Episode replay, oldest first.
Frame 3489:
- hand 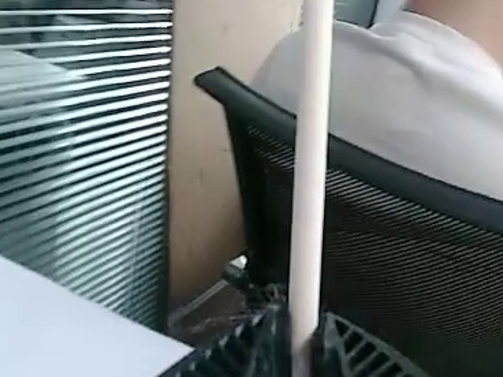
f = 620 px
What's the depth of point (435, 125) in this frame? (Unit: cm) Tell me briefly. Estimated at 49.6 cm.
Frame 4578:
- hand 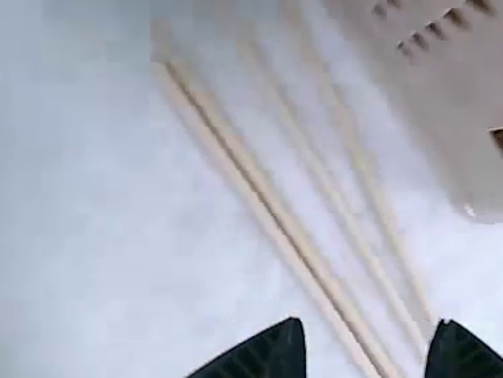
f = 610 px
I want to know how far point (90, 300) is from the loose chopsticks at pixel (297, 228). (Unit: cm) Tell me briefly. Close to 9.2 cm.
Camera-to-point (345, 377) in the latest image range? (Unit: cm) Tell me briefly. 27.6 cm or so.
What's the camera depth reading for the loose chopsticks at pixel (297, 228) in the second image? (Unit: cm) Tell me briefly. I'd estimate 27.1 cm.
